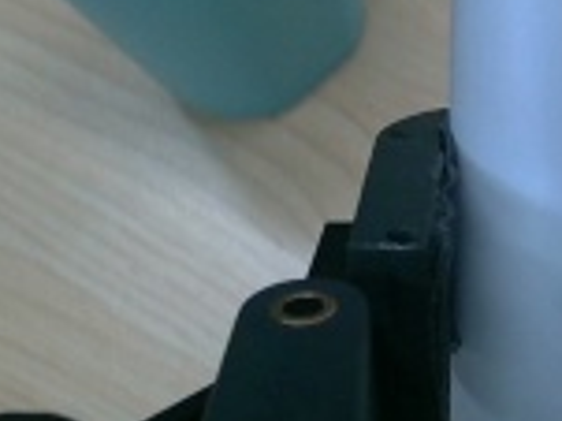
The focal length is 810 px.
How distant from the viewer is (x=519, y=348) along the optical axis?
8.9 cm

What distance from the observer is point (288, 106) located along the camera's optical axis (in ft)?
0.844

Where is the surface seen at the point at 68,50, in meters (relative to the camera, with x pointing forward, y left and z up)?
(0.299, 0.071, 0.056)

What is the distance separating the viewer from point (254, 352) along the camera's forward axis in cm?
6.8

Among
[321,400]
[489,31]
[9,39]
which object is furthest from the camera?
[9,39]

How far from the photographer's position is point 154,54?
231mm

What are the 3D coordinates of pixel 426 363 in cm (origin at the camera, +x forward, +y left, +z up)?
(7.6, -1.4, -1.4)

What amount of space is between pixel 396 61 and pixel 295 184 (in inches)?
1.99

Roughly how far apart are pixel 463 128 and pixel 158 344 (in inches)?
6.51

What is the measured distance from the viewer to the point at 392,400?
0.258 ft

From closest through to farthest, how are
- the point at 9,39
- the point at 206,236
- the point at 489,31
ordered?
the point at 489,31 < the point at 206,236 < the point at 9,39

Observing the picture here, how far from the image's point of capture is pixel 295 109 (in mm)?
259

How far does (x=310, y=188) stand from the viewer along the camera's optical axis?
0.807 ft

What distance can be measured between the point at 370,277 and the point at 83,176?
0.691 ft

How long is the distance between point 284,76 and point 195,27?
0.036m

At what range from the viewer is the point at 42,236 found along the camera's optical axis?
0.269 metres

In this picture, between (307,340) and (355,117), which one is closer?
(307,340)

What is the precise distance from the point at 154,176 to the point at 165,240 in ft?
0.073

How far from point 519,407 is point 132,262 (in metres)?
0.178

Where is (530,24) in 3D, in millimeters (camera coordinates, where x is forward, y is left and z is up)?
(83, -27, 20)

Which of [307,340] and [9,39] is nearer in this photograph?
[307,340]

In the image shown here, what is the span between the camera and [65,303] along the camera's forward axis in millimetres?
257

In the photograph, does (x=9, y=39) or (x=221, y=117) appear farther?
(x=9, y=39)
